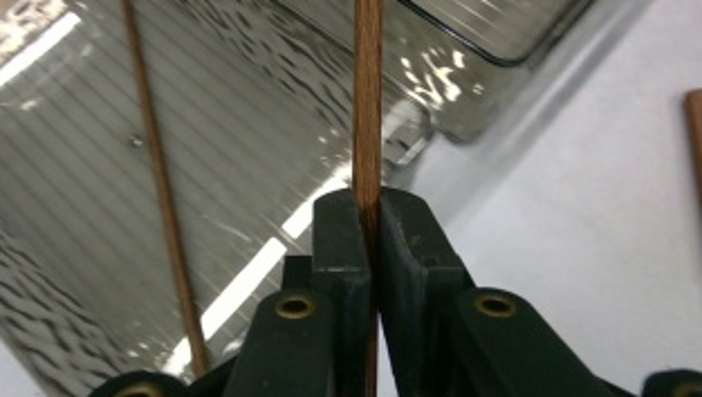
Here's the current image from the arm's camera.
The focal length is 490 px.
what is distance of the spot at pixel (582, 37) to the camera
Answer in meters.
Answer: about 0.274 meters
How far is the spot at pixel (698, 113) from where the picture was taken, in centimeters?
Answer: about 24.6 centimeters
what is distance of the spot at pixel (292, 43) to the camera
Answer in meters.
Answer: about 0.260 meters
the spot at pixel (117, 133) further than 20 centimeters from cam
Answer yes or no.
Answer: yes
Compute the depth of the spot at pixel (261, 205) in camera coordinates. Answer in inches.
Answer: about 9.5 inches
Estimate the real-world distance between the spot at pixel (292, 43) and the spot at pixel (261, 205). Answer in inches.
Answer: about 3.5 inches
